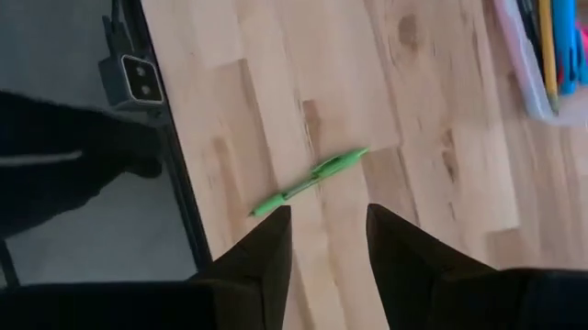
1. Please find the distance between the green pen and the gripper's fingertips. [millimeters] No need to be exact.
~192 millimetres
